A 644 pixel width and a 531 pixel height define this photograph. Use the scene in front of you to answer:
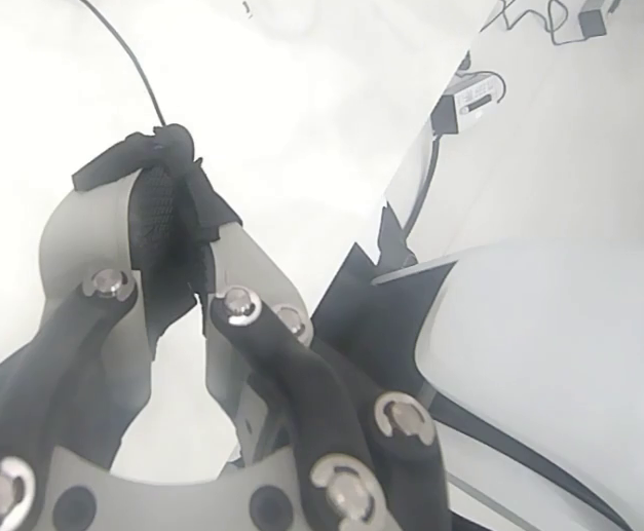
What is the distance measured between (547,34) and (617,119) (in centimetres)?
83.0

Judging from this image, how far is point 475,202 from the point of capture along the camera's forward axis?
1966mm

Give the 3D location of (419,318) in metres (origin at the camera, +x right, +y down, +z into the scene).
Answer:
(0.097, 0.053, 0.590)

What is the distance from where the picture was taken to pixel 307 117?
0.357 metres

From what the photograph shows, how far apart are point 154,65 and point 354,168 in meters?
0.202

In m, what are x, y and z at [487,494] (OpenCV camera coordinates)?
(0.113, 0.168, 0.443)

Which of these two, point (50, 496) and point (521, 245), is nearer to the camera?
point (50, 496)

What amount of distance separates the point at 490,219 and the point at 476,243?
126 millimetres

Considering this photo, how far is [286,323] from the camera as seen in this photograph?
0.094 m

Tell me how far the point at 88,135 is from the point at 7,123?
0.046 m

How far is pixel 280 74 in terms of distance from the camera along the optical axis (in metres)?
0.329

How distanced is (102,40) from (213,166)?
111 mm

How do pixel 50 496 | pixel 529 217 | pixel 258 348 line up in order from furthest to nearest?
pixel 529 217
pixel 258 348
pixel 50 496

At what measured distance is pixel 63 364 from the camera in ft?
0.239

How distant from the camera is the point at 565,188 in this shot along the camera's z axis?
2458mm

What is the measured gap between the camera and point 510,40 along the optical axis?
1902 millimetres

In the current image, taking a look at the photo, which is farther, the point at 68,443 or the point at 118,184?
the point at 118,184

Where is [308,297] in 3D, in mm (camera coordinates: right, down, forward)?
(-16, 24, 400)

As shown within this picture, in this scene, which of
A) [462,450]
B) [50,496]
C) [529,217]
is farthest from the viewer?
[529,217]

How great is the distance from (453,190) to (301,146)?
5.158 feet

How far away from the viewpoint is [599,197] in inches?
107.34

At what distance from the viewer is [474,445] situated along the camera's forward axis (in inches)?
17.63
